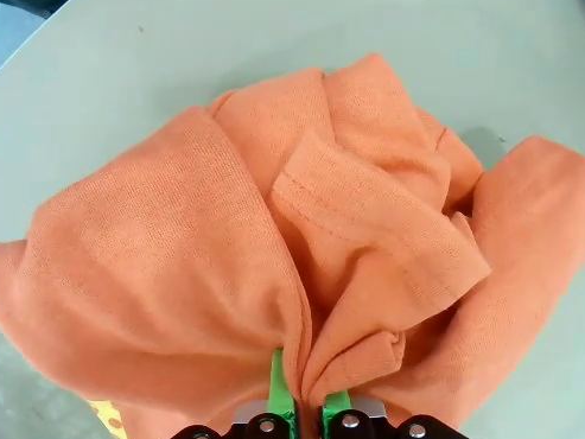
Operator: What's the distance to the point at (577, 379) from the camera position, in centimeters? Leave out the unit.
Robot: 24.7
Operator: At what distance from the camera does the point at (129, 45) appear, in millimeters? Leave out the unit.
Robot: 208
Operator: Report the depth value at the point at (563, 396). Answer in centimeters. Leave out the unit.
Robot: 25.0
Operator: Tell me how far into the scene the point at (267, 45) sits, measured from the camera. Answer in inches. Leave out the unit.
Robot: 8.2
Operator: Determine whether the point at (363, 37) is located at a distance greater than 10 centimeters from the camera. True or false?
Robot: True
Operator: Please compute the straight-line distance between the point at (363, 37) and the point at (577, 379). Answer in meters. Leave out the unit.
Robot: 0.272
